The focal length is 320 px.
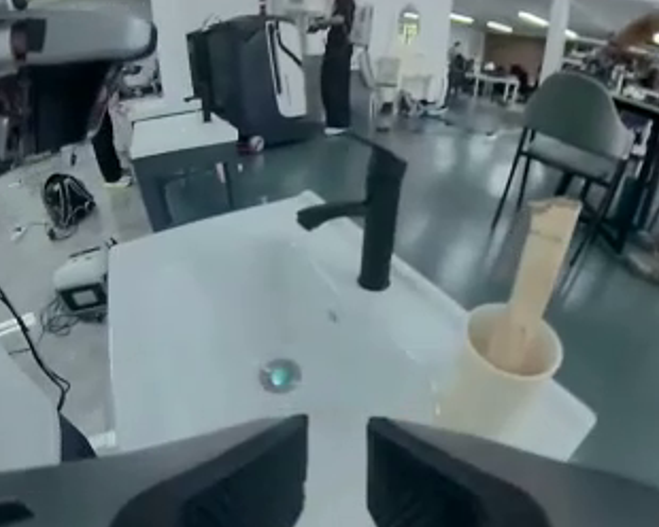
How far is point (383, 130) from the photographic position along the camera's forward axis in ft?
10.643

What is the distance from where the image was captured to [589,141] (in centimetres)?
98.1

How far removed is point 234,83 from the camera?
2317 millimetres

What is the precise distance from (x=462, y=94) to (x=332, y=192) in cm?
509.7

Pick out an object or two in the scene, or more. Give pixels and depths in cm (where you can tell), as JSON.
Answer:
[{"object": "white sink", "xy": [183, 332], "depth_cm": 39.9}, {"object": "cream cup", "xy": [500, 375]}, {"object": "black faucet", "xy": [379, 224], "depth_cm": 43.5}]

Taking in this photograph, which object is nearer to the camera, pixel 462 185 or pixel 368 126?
pixel 462 185

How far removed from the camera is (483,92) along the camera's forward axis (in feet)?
17.918

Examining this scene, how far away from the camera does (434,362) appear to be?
1.146ft

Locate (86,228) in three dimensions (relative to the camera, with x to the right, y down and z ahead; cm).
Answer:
(-184.7, -26.4, 209.8)

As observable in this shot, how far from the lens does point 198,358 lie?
1.206 feet

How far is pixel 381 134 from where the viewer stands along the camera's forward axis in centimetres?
306.4

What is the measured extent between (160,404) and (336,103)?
3180mm

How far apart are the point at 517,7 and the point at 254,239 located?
279.69 inches

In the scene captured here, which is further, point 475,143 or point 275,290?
point 475,143

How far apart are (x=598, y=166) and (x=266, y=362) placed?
1561mm

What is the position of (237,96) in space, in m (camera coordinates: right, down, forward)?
(-0.746, -1.341, 2.358)

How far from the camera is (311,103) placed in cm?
312.0

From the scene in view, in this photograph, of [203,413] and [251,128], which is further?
[251,128]
